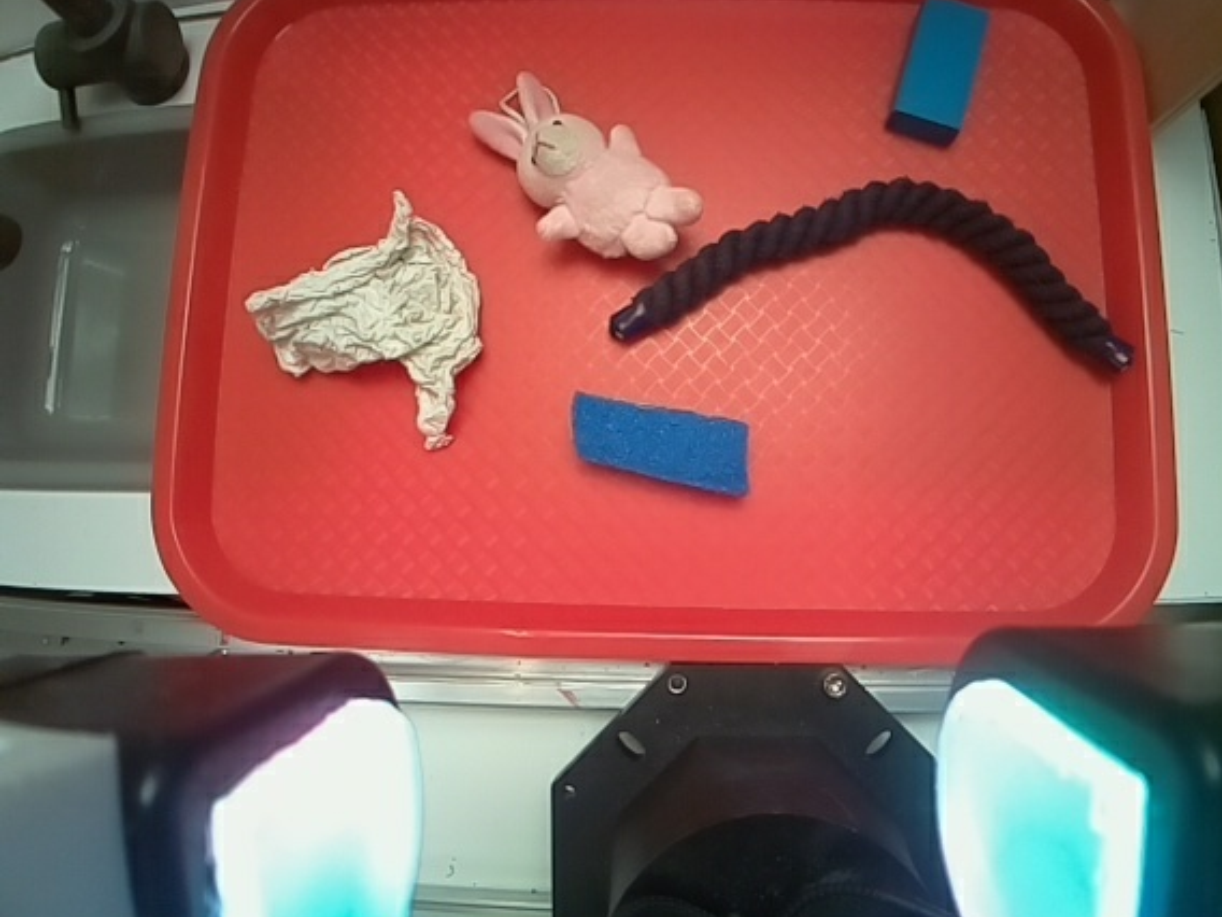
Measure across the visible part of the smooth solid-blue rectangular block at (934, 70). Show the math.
Physical size ≈ 3.1 cm
Opposite edges: (905, 62), (975, 81)
Apparent size = √((975 - 905)² + (81 - 62)²) = 73 px
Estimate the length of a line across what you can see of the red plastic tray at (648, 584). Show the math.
Physical size ≈ 40.2 cm
Opposite edges: (173, 303), (1162, 303)
Apparent size = 1162 - 173 = 989 px
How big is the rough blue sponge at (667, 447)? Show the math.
Physical size ≈ 6.7 cm
Opposite edges: (572, 430), (746, 461)
Apparent size = √((746 - 572)² + (461 - 430)²) = 177 px
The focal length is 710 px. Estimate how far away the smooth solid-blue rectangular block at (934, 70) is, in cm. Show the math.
Distance from the camera = focal length × physical size / apparent size = 710 × 3.1 / 73 = 30.2 cm
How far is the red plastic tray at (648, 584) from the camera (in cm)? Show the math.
Distance from the camera = focal length × physical size / apparent size = 710 × 40.2 / 989 = 28.9 cm
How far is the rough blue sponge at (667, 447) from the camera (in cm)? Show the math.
Distance from the camera = focal length × physical size / apparent size = 710 × 6.7 / 177 = 26.9 cm
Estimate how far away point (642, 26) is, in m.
0.31
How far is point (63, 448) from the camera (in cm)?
29.2
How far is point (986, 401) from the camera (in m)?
0.28
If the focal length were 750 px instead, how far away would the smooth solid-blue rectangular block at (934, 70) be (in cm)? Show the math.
Distance from the camera = focal length × physical size / apparent size = 750 × 3.1 / 73 = 31.8 cm
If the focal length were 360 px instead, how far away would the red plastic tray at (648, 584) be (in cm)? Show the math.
Distance from the camera = focal length × physical size / apparent size = 360 × 40.2 / 989 = 14.6 cm
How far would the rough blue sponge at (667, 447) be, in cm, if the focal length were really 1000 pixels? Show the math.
Distance from the camera = focal length × physical size / apparent size = 1000 × 6.7 / 177 = 37.9 cm
